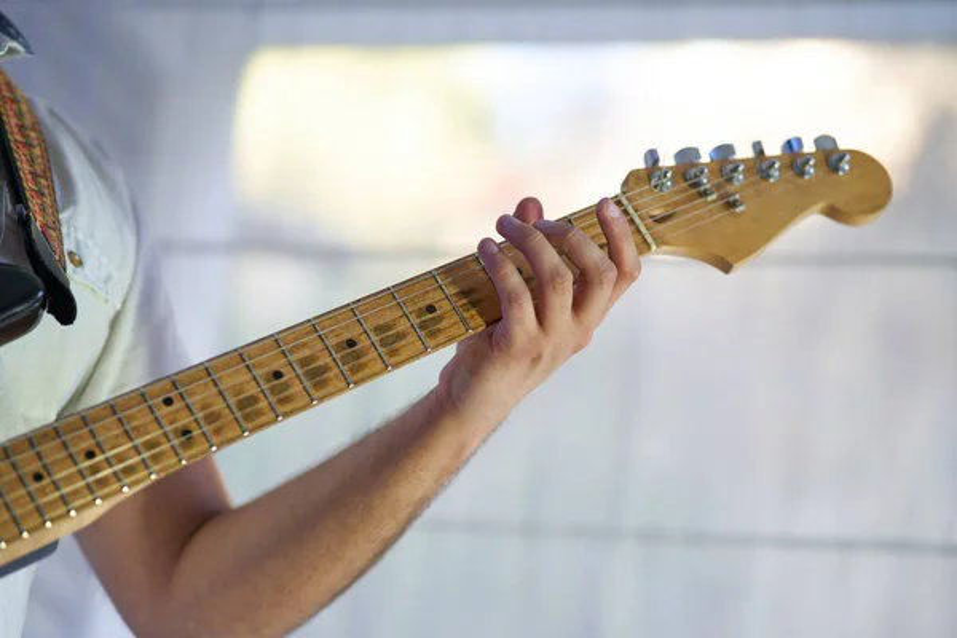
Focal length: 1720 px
From the camera's point of view, which is nearer: the fret at 133,437 or point 98,240?
The fret at 133,437.
How far back is the guitar headstock at 750,196 relative to the fret wire at 51,476, as seen by the camera?
Approximately 21.8 centimetres.
Estimate the distance between the camera and point 421,305.
Approximately 108.0 centimetres.
What's the depth to point 523,326?
Approximately 104.2 centimetres.
how far away is point 297,356 from the camera in this shot
Approximately 104.9 centimetres.
In three-dimensional space, how far apart are the fret wire at 51,476 and the fret at 133,437?
Approximately 5.3 centimetres.
What's the distance between the guitar headstock at 750,196 and point 297,356?
Approximately 34.2 centimetres.
